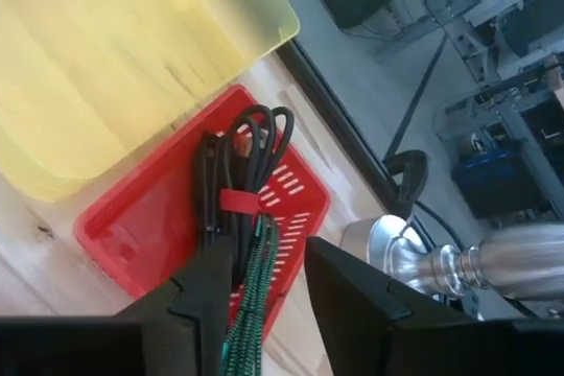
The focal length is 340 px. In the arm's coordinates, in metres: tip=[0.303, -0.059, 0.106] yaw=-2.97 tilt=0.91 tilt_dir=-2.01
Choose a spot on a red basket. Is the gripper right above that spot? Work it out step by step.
Red basket: pixel (135, 230)
Spot straight below the gripper: (131, 276)
Gap right in the image: about 0.000 m
Gap up in the image: about 0.029 m
Image right, in the arm's axes = (cos(yaw), sin(yaw)) = (cos(-2.97), sin(-2.97)) = (-0.985, -0.171)
Image up, in the arm's axes = (-sin(yaw), cos(yaw)) = (0.171, -0.985)
Move = gap right * image right + gap up * image up = 0.000 * (-0.985, -0.171) + 0.029 * (0.171, -0.985) = (0.005, -0.029) m
New position = tip + move = (0.303, -0.059) + (0.005, -0.029) = (0.308, -0.088) m
Length of the move = sqrt(0.005^2 + (-0.029)^2) = 0.029 m
Lined up (within 0.02 m)? 0.029 >= 0.02, so no
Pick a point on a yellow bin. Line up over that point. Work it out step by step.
Yellow bin: pixel (61, 77)
Spot straight below the gripper: (131, 276)
Gap right in the image: about -0.058 m
Gap up in the image: about 0.124 m
Image right, in the arm's axes = (cos(yaw), sin(yaw)) = (cos(-2.97), sin(-2.97)) = (-0.985, -0.171)
Image up, in the arm's axes = (-sin(yaw), cos(yaw)) = (0.171, -0.985)
Move = gap right * image right + gap up * image up = -0.058 * (-0.985, -0.171) + 0.124 * (0.171, -0.985) = (0.078, -0.112) m
New position = tip + move = (0.303, -0.059) + (0.078, -0.112) = (0.381, -0.171) m
Length of the move = sqrt(0.078^2 + (-0.112)^2) = 0.136 m
Already lined up (within 0.02 m)? 0.136 >= 0.02, so no
